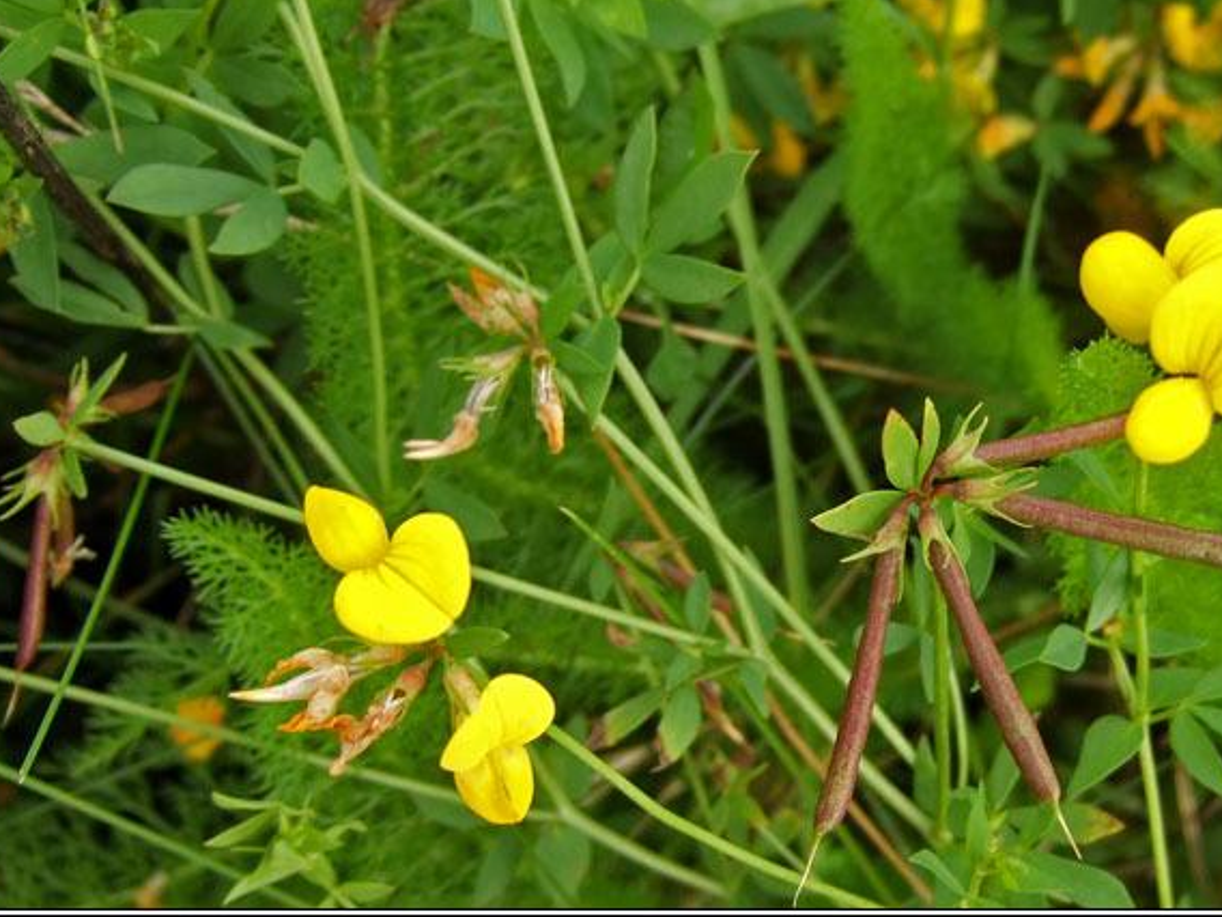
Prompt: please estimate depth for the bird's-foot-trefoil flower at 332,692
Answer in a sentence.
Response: The depth is 15.1 centimetres.

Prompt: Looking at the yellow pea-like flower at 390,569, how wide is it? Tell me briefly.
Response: Approximately 1.0 centimetres.

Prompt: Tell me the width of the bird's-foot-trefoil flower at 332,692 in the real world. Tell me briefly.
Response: Maybe 0.8 centimetres.

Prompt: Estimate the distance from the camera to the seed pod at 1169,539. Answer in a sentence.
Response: I'd say 14.4 centimetres.

